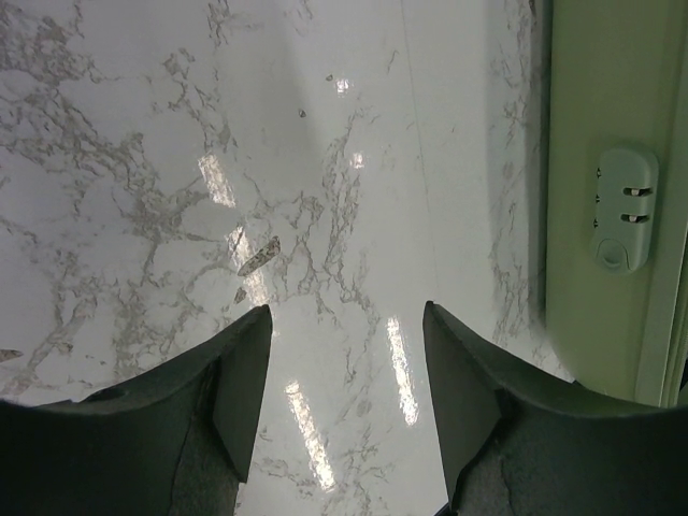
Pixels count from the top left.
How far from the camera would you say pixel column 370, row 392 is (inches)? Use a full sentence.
Measured from the camera, pixel column 370, row 392 is 11.0 in away.
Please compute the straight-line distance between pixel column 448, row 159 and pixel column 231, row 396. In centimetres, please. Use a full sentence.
A straight line from pixel column 448, row 159 to pixel column 231, row 396 would be 21.1 cm long.
